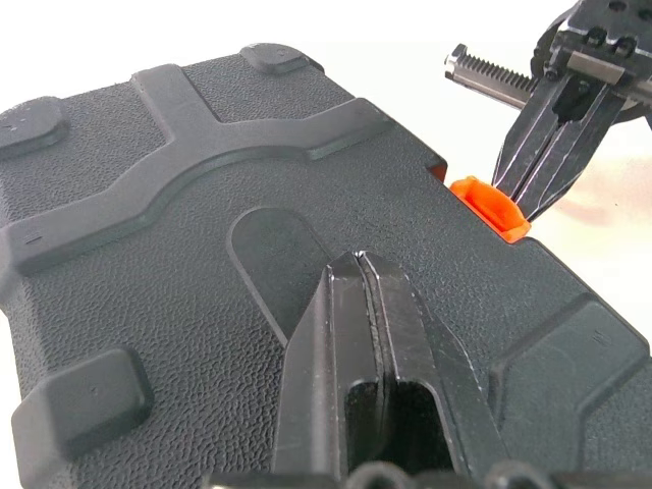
From the surface at (564, 22), how far is the surface at (85, 248) in inches? Approximately 7.1in.
For this image, determine the depth of the surface at (85, 248). Use inches. Around 4.4in.
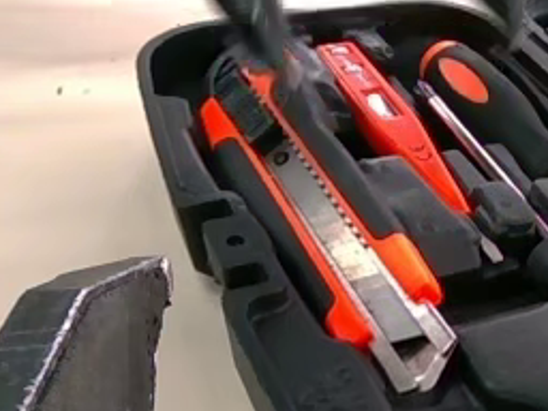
From the surface at (467, 362), how far is the surface at (1, 371) in inches? Approximately 5.7in.
For this image, determine the depth of the surface at (330, 114). Use inches. Around 11.2in.
